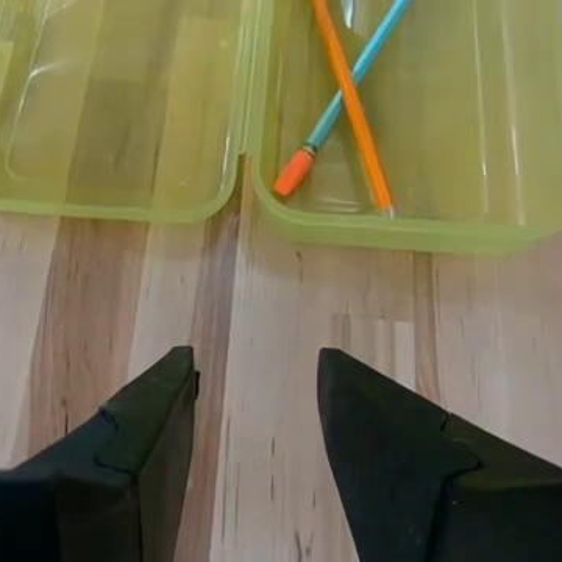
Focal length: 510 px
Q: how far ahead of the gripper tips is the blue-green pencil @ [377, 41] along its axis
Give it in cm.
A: 21.1 centimeters
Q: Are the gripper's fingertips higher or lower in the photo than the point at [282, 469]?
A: higher
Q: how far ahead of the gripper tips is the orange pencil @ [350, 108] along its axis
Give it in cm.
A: 18.3 centimeters
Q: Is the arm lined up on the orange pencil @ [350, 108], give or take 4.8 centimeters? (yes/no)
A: no
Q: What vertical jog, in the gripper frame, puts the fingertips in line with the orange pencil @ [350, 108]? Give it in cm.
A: 5.2 centimeters up
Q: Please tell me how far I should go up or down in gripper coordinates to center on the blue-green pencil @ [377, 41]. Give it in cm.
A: 8.7 centimeters up
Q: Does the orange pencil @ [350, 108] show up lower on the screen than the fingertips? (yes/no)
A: no
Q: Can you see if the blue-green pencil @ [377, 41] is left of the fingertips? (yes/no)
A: no
